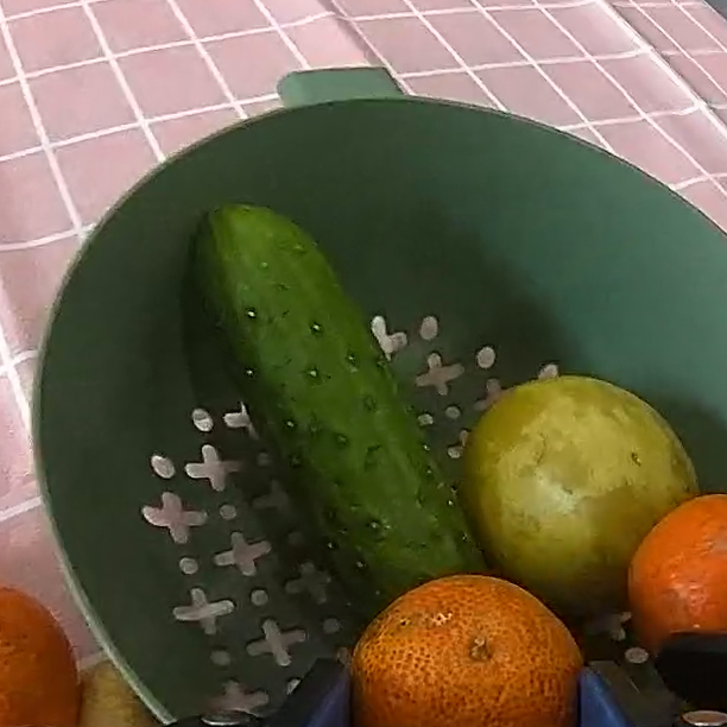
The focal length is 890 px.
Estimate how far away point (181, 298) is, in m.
0.215
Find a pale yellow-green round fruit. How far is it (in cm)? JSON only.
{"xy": [577, 486], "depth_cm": 20.9}
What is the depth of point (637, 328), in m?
0.264
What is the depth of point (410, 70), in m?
0.362
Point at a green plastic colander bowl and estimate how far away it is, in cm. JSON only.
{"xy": [709, 248], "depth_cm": 23.9}
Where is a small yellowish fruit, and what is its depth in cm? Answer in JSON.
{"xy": [115, 710], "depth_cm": 18.2}
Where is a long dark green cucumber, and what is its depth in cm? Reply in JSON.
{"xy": [327, 402], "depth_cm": 20.3}
